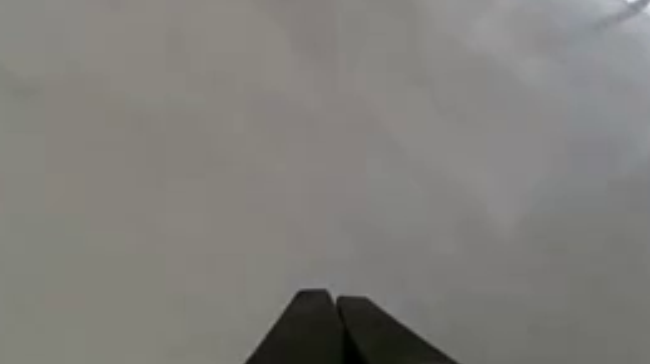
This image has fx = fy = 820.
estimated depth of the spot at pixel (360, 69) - 14.3 centimeters
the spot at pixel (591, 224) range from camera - 13.0 centimeters
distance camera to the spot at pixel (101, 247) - 15.4 centimeters
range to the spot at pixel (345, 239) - 14.1 centimeters
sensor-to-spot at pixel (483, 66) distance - 13.7 centimeters
